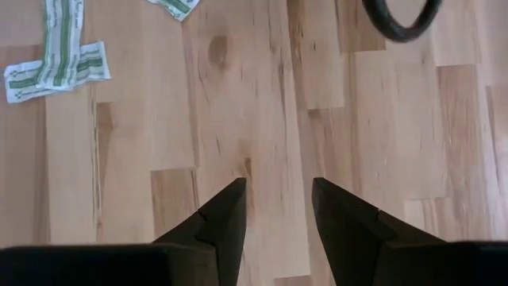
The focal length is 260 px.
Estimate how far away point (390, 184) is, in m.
0.230
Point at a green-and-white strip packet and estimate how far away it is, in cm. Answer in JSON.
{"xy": [66, 32], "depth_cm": 22.8}
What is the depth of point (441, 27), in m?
0.238
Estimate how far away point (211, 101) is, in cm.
23.0
